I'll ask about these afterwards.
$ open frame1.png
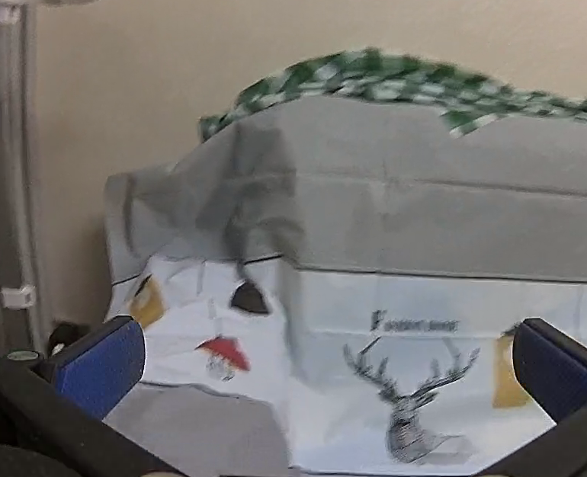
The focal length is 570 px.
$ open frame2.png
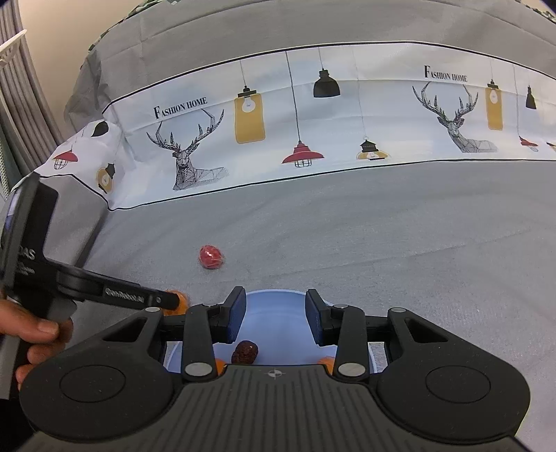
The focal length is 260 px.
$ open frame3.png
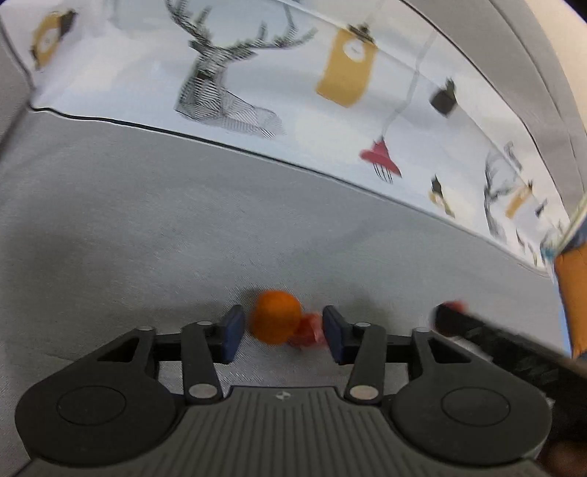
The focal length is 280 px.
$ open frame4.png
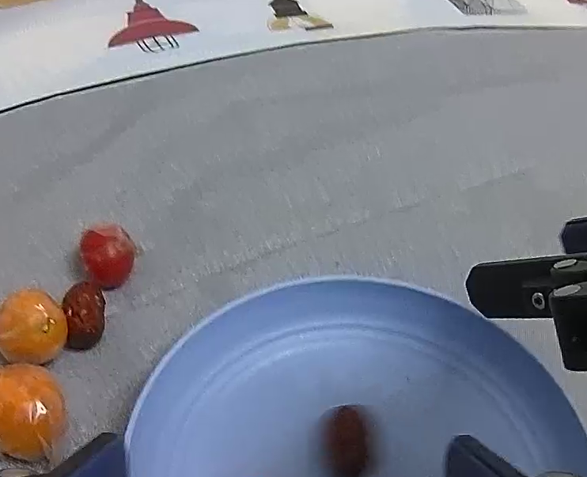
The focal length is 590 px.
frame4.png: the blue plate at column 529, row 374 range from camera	10.3 inches
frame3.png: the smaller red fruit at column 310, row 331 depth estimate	6.3 inches
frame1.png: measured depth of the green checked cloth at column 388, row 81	33.7 inches
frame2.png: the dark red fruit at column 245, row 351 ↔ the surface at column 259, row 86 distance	19.5 inches
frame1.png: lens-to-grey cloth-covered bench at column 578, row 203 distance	30.2 inches
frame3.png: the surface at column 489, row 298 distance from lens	14.7 inches
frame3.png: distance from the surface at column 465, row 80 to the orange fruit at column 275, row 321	18.3 inches
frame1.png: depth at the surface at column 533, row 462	2.6 inches
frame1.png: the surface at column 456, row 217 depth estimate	30.6 inches
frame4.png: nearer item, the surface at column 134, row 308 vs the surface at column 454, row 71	The surface at column 134, row 308
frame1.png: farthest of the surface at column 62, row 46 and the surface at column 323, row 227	The surface at column 62, row 46
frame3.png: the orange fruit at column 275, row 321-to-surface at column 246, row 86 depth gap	5.1 inches
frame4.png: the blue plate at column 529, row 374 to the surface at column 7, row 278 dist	10.6 inches
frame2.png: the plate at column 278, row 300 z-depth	10.7 inches
